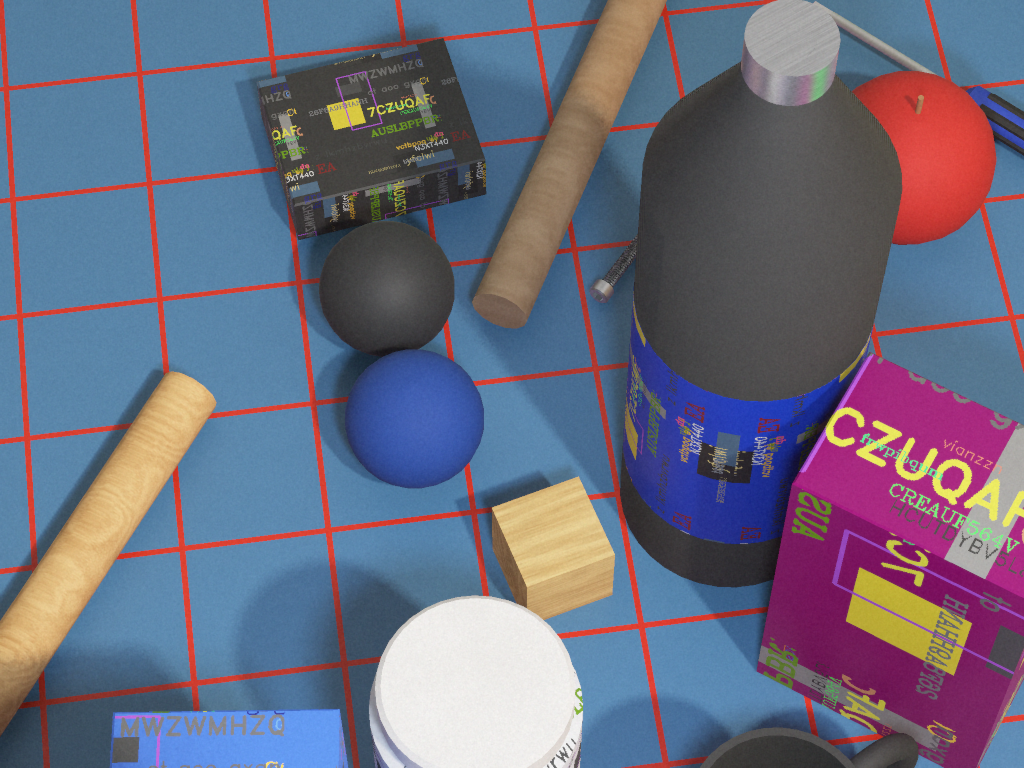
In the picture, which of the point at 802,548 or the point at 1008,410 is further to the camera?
the point at 1008,410

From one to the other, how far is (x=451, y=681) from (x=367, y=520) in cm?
19.5

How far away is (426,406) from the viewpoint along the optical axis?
3.562ft

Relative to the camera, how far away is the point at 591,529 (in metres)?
1.08

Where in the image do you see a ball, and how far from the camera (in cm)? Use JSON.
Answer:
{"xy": [386, 288], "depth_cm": 111.5}

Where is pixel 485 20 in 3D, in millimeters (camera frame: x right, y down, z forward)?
(-12, -166, 1247)

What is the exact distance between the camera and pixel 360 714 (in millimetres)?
1080

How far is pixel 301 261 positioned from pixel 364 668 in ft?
0.64

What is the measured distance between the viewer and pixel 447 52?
1203 mm

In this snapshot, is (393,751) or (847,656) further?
(847,656)

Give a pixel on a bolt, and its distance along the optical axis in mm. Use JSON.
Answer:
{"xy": [614, 274], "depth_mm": 1172}

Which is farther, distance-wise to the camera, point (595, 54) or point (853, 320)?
point (595, 54)

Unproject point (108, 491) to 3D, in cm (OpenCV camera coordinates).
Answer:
(-16.2, 4.3, 110.0)

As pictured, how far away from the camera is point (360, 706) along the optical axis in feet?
3.55

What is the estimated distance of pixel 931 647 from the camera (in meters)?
0.99

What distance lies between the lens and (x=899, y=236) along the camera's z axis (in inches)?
45.44

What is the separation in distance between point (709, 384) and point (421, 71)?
0.946ft

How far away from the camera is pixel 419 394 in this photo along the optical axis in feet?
3.56

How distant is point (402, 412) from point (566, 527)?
0.260 ft
